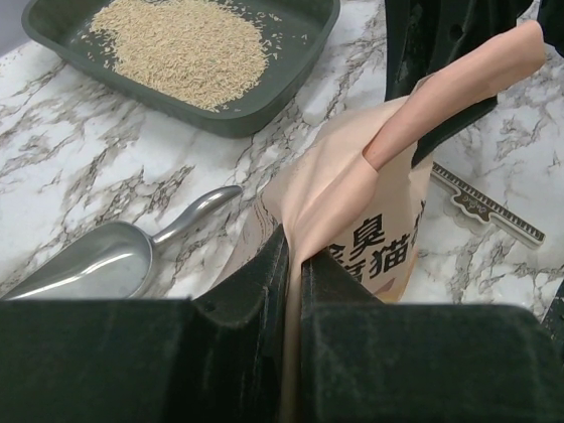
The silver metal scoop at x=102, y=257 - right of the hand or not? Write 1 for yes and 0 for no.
0
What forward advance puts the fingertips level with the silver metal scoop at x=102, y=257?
11.2 centimetres forward.
